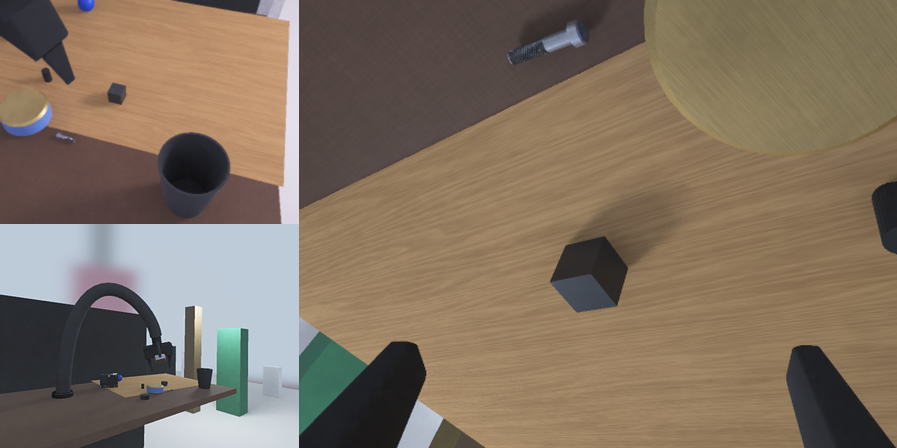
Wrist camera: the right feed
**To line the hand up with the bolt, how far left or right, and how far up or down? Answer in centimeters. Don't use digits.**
Left two centimetres; up six centimetres

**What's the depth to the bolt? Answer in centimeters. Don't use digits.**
Seventeen centimetres

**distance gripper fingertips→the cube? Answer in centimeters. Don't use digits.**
Eleven centimetres

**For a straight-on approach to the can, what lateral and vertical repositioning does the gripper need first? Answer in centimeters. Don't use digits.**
Right five centimetres; up seven centimetres

